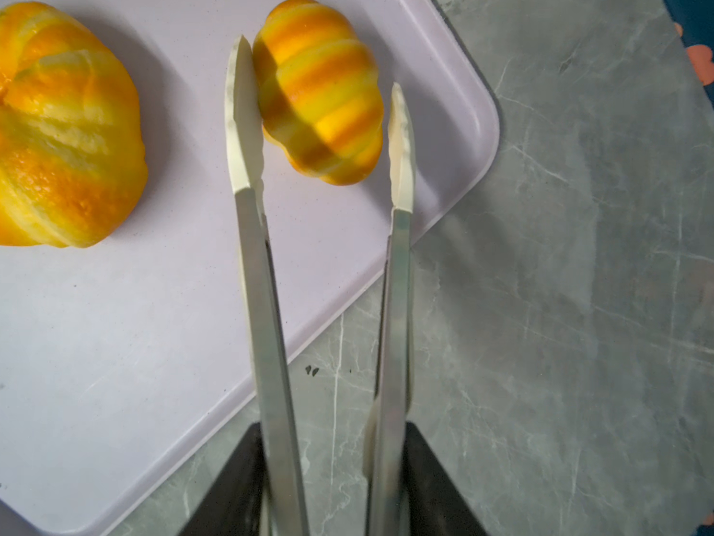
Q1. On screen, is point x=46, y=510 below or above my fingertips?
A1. below

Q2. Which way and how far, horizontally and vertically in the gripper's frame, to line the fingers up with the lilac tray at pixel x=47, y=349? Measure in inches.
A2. 6.3 left, 1.7 down

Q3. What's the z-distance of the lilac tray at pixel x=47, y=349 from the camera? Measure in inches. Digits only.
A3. 7.3

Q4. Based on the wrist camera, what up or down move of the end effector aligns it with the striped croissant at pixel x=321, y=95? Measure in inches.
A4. 3.2 up

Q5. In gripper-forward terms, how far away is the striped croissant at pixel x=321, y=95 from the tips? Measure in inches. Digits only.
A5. 3.8

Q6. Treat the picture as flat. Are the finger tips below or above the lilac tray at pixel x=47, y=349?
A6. below

